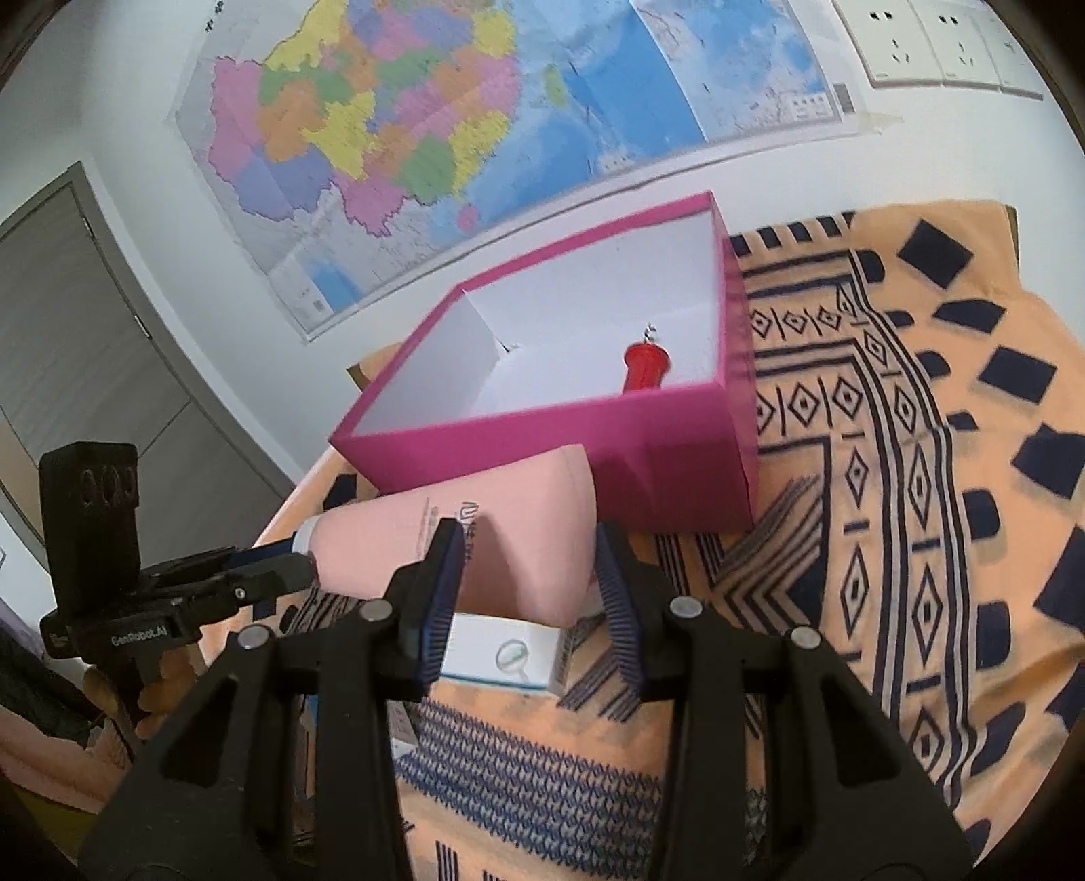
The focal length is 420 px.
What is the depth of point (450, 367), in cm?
42.8
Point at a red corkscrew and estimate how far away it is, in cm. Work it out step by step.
Location: (645, 359)
Endpoints: (624, 358), (669, 360)
Apparent size = √((669 - 624)² + (360 - 358)²) = 45 px
Actual size ≈ 3.4 cm
Depth = focal length × actual size / apparent size = 420 × 3.4 / 45 = 31.7 cm
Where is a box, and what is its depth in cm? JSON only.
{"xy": [514, 368], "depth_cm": 45.9}
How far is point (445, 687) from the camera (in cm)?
21.1
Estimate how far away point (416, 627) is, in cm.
7.3
